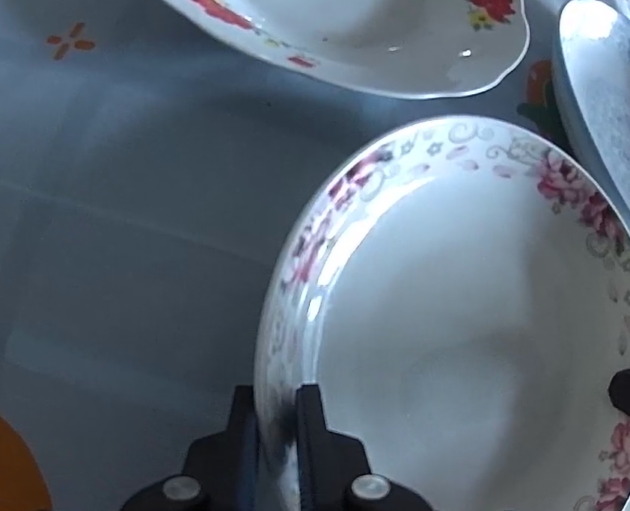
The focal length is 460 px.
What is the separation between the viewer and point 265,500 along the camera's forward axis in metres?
0.132

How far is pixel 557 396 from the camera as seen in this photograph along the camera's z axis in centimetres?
16.6

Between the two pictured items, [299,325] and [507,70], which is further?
[507,70]

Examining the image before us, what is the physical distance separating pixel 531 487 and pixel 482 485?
0.083ft

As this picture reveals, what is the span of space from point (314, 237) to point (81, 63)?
11.3cm

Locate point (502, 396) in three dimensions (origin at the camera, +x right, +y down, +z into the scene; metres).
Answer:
(0.073, 0.053, 0.159)

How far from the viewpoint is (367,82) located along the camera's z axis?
144mm

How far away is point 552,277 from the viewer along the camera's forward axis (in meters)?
0.175

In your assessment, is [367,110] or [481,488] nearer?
[481,488]

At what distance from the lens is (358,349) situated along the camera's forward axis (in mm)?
146

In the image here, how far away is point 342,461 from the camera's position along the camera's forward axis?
0.284 feet

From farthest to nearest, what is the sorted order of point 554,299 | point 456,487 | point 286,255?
point 554,299
point 456,487
point 286,255

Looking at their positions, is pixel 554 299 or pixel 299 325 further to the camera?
pixel 554 299

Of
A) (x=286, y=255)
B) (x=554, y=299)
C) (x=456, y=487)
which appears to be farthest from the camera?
(x=554, y=299)

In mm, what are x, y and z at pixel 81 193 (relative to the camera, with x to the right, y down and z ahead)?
(-77, -21, 136)

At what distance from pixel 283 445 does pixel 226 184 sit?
0.086 metres

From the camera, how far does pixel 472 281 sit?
0.164 m

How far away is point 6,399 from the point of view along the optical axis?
11.4 centimetres

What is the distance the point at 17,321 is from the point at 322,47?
15.0 cm

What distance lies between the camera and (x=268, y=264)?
0.488 feet

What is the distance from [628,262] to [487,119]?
3.57 inches

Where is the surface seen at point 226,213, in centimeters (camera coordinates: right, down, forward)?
(-2.9, -1.4, 14.9)

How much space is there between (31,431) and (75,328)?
37 mm
